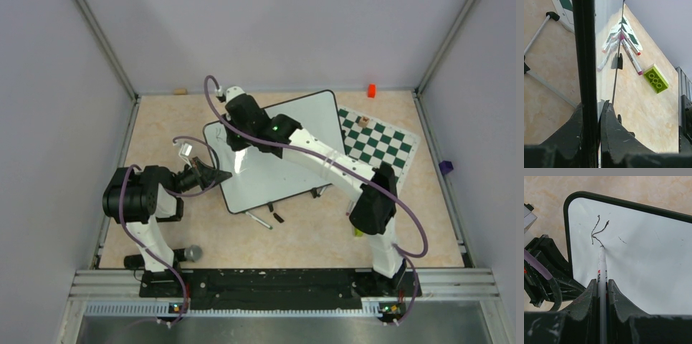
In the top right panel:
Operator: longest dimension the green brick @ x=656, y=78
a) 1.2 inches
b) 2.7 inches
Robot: b)
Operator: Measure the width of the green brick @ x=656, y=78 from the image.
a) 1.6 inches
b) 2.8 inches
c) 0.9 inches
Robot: a)
